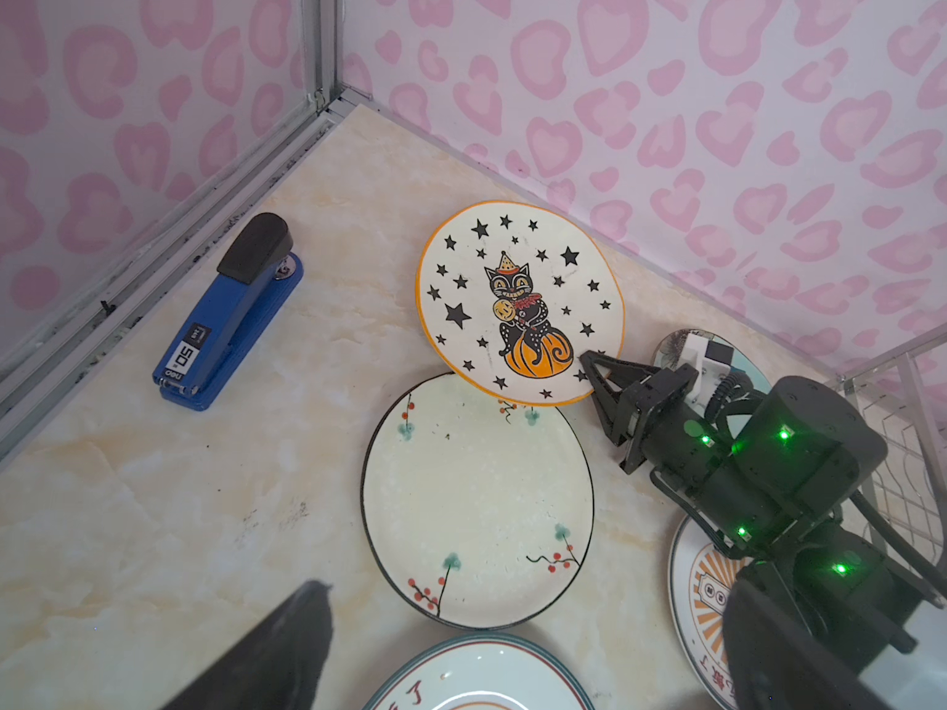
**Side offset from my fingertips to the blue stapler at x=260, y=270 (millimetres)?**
198 millimetres left

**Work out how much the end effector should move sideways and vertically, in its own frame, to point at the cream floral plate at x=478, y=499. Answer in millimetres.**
35 millimetres left and 166 millimetres down

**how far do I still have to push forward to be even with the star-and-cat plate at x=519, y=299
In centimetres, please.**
36.1 centimetres

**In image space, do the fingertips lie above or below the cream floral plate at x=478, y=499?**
below

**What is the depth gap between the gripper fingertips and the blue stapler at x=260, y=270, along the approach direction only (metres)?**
0.260 metres

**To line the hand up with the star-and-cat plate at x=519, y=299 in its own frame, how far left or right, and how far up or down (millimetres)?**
2 millimetres right and 46 millimetres down

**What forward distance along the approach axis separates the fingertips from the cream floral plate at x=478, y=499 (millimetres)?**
212 millimetres

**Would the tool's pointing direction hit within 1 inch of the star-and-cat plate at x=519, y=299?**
no

